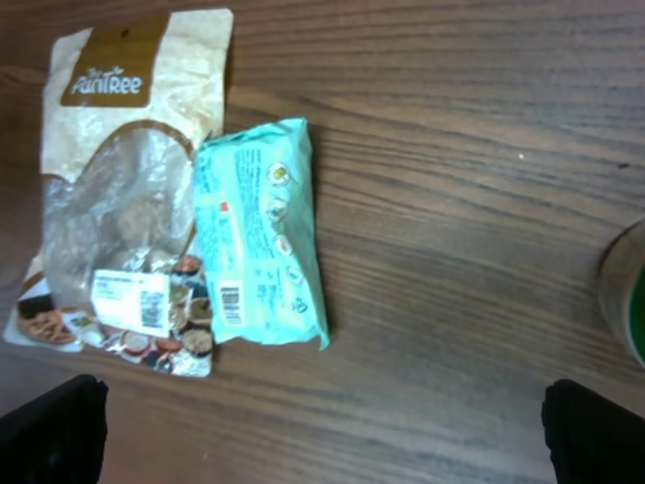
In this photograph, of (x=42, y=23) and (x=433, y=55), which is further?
(x=42, y=23)

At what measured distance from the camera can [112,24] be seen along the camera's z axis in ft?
1.007

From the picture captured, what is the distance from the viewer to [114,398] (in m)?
0.329

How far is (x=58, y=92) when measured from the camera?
0.955ft

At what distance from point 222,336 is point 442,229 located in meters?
0.152

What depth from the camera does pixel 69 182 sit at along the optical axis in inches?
11.10

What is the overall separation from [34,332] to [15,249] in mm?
107

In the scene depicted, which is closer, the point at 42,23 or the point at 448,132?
the point at 448,132

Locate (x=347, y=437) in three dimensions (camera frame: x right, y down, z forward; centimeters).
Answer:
(1.5, 11.4, 25.3)

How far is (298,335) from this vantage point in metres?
0.249

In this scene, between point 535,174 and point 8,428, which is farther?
point 535,174

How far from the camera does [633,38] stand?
0.607 ft

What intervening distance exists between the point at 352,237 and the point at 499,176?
0.083 meters

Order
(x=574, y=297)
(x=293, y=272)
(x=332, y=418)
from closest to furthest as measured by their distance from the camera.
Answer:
(x=574, y=297) < (x=293, y=272) < (x=332, y=418)

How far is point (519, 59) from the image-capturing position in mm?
204

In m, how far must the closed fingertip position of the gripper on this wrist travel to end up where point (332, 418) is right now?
0.176

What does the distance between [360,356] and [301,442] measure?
0.070 m

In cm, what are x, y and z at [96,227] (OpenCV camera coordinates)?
(-14.3, -0.9, 28.0)

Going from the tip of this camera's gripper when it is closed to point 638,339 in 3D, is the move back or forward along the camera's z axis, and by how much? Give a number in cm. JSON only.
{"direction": "forward", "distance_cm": 3.6}

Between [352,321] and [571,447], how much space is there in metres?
0.167

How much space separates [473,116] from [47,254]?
0.272 meters

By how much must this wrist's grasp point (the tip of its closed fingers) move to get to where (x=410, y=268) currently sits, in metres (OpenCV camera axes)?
(0.044, -0.020, 0.137)

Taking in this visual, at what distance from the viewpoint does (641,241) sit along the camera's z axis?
0.159 meters

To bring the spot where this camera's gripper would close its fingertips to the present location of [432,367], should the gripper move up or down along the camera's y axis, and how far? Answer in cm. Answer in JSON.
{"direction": "down", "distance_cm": 3.3}

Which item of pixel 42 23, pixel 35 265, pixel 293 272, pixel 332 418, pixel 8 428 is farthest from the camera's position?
pixel 42 23

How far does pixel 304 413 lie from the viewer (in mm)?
264

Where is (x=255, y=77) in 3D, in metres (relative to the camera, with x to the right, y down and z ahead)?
(-0.040, -0.099, 0.263)
